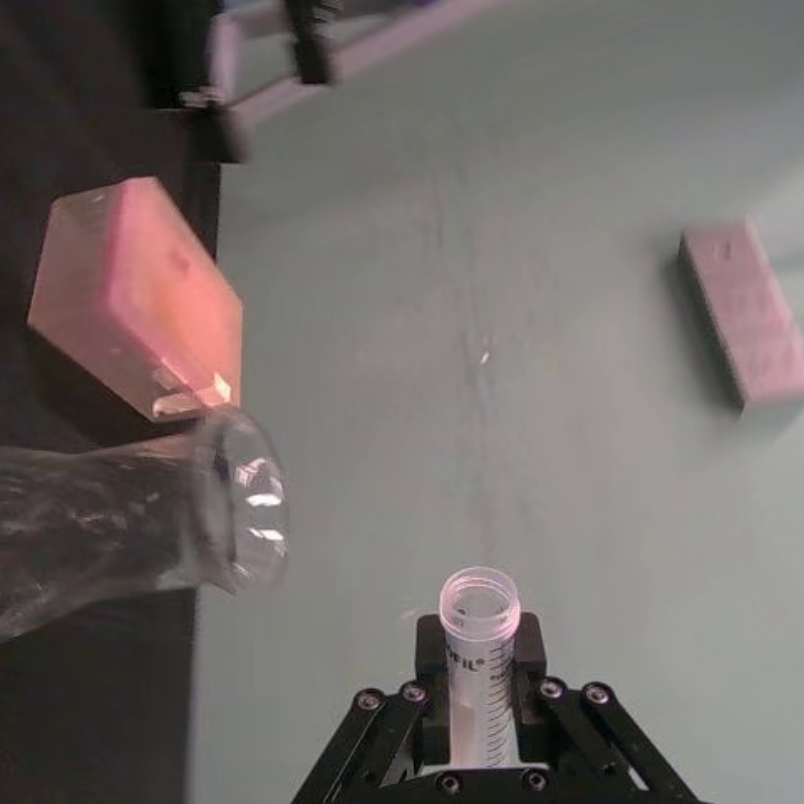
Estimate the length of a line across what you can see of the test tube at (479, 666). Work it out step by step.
Actual span ≈ 1.5 cm
Endpoints: (448, 666), (513, 666)
Apparent span = 513 - 448 = 65 px
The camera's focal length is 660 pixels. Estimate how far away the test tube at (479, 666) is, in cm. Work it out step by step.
Distance = focal length * actual span / apparent span = 660 * 1.5 / 65 = 15.2 cm
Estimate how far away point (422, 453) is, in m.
0.82
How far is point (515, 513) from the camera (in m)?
0.77
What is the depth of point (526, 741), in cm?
13.8
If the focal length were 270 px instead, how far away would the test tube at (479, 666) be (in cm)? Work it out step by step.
Distance = focal length * actual span / apparent span = 270 * 1.5 / 65 = 6.2 cm
